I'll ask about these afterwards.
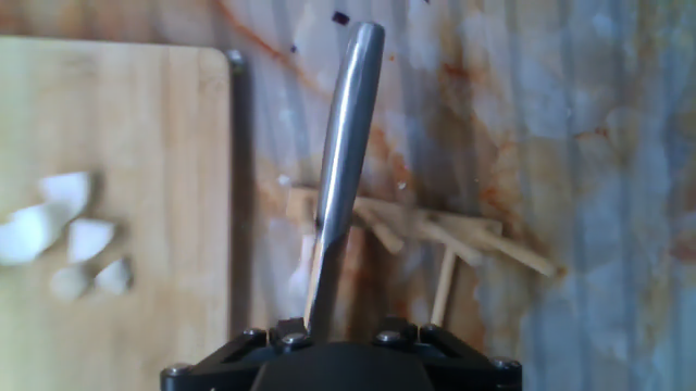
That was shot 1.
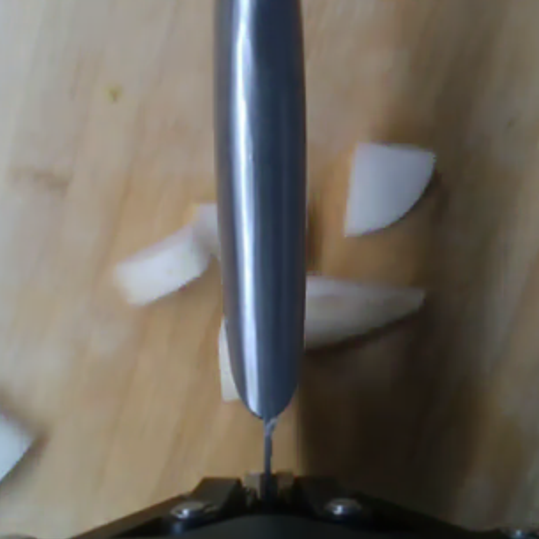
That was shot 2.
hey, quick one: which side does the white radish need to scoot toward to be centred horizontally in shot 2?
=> left
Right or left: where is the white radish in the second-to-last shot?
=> left
